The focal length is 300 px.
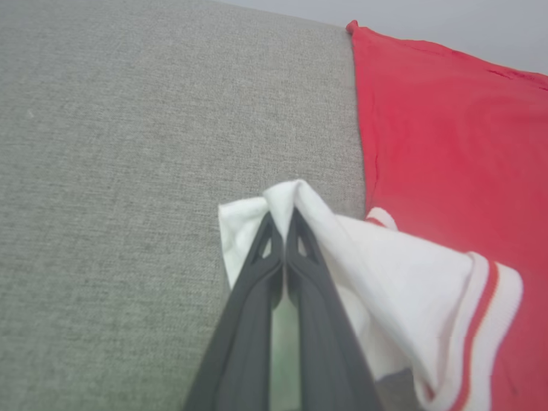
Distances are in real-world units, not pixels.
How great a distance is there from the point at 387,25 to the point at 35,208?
21.61 inches

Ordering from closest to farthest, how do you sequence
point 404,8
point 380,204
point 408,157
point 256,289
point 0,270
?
1. point 256,289
2. point 0,270
3. point 380,204
4. point 408,157
5. point 404,8

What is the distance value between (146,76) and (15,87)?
73 millimetres

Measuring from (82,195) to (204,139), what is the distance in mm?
64

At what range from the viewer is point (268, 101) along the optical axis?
0.195 metres

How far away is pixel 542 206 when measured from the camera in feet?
0.557

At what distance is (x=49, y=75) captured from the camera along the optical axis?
0.184 m

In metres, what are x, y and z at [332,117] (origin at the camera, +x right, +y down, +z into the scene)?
(0.039, -0.059, 0.194)

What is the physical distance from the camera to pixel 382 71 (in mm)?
247

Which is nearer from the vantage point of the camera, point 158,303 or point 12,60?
point 158,303

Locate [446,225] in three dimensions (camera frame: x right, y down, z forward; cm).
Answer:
(9.3, 1.1, 15.2)

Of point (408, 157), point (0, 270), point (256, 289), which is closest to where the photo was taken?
point (256, 289)

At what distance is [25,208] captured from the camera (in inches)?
5.12

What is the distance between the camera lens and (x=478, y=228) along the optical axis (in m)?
0.154

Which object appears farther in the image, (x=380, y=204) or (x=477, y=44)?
(x=477, y=44)

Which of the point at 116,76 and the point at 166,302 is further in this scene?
the point at 116,76

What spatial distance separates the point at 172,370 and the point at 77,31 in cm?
24.8

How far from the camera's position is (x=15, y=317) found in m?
0.108

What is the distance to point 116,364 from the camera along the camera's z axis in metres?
0.104

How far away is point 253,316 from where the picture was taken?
0.065m

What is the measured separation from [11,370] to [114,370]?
33mm

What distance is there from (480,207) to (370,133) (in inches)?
3.16

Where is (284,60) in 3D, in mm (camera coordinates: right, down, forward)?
(8, -119, 236)
